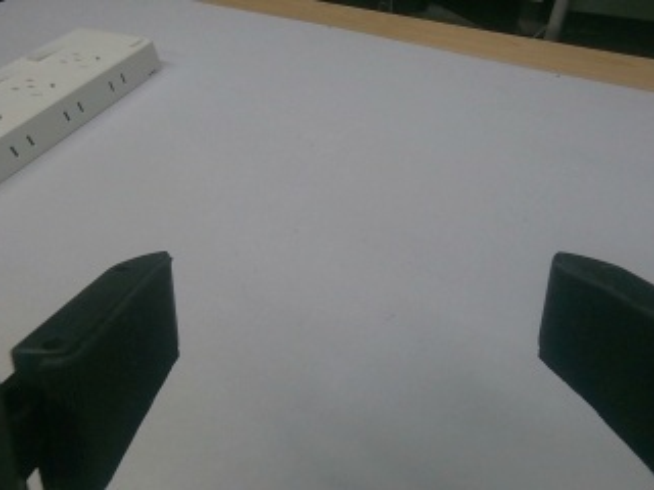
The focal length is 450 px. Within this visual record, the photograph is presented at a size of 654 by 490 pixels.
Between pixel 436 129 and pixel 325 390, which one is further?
pixel 436 129

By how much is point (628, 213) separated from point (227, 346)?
0.697 feet

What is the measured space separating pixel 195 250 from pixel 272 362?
0.078 meters

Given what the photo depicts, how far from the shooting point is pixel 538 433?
163 mm

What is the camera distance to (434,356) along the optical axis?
184 mm

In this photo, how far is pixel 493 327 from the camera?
0.632 ft

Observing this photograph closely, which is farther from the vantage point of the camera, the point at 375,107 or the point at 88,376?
the point at 375,107

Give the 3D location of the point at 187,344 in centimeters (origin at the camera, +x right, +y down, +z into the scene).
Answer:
(-6.1, 4.3, 19.0)

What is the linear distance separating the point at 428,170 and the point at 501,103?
93 millimetres

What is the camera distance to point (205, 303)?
204 mm

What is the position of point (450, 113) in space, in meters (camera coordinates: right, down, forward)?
(0.083, -0.089, 0.303)

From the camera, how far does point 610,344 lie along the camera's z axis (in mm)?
80

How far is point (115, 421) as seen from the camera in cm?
6.8

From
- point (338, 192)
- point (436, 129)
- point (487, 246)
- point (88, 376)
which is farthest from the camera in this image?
point (436, 129)

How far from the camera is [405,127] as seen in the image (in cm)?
29.4

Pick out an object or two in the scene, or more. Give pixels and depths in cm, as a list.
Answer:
- power strip (7, 113): 28.1 cm

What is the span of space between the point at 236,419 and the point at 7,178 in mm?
226

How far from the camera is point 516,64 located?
0.371 m
